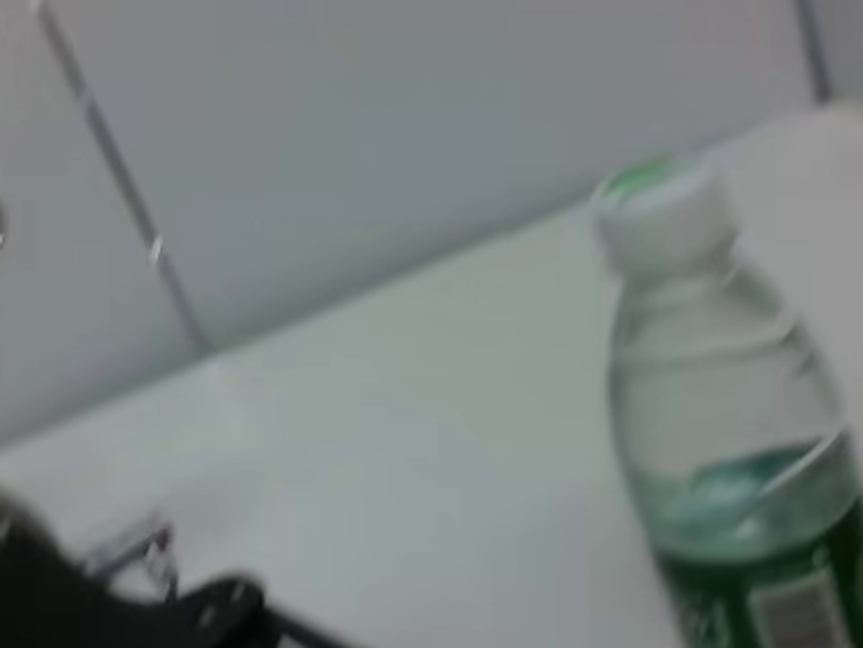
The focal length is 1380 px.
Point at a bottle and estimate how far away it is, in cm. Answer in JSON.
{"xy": [749, 493], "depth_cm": 34.7}
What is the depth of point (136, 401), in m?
0.793
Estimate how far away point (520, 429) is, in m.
0.619
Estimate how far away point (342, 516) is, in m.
0.605
